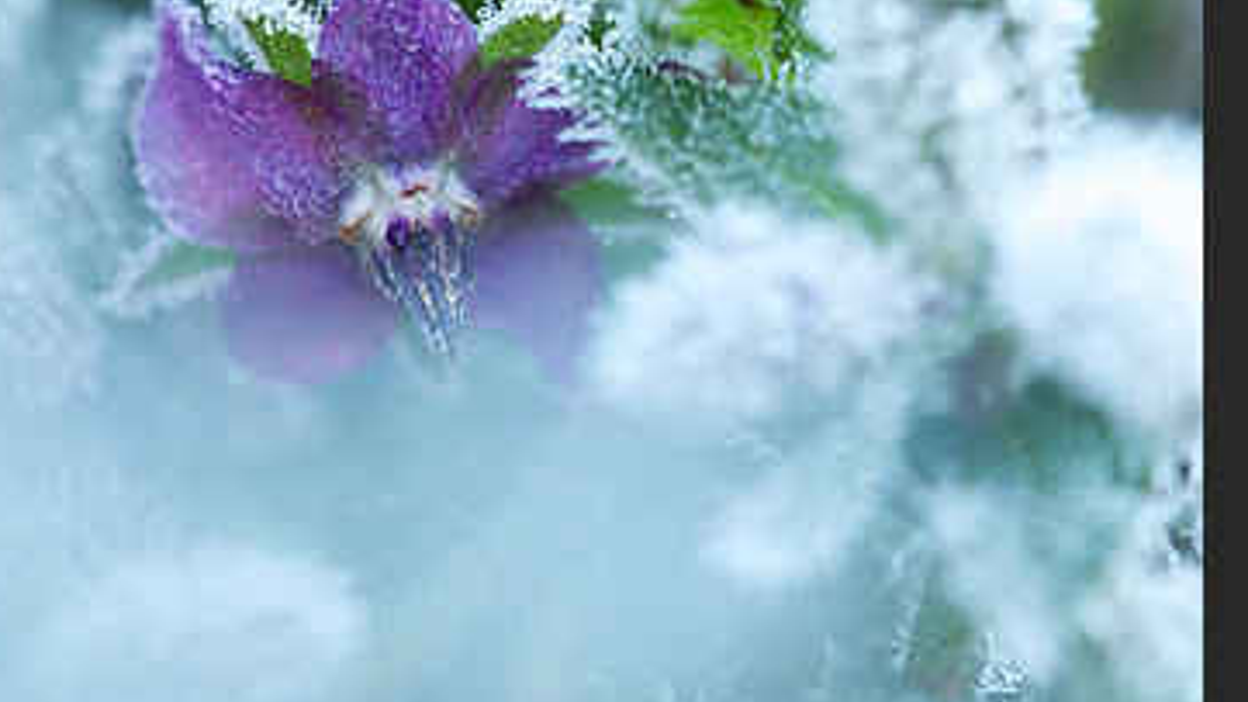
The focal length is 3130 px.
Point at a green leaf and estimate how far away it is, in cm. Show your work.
Pixel: (717, 140)
Endpoints: (572, 91), (872, 205)
Size in pixels = √((872 - 572)² + (205 - 91)²) = 321 px
True size ≈ 1.5 cm
Depth = focal length × true size / size in pixels = 3130 × 1.5 / 321 = 14.6 cm
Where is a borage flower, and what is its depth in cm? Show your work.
Pixel: (371, 157)
Endpoints: (157, 53), (596, 268)
Size in pixels = √((596 - 157)² + (268 - 53)²) = 489 px
True size ≈ 2.6 cm
Depth = focal length × true size / size in pixels = 3130 × 2.6 / 489 = 16.6 cm
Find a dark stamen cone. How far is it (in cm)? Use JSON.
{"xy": [426, 278], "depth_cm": 16.5}
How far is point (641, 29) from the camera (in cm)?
15.1
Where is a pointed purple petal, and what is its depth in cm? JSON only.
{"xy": [395, 36], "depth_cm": 15.9}
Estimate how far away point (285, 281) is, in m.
0.168
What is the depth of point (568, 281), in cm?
17.1
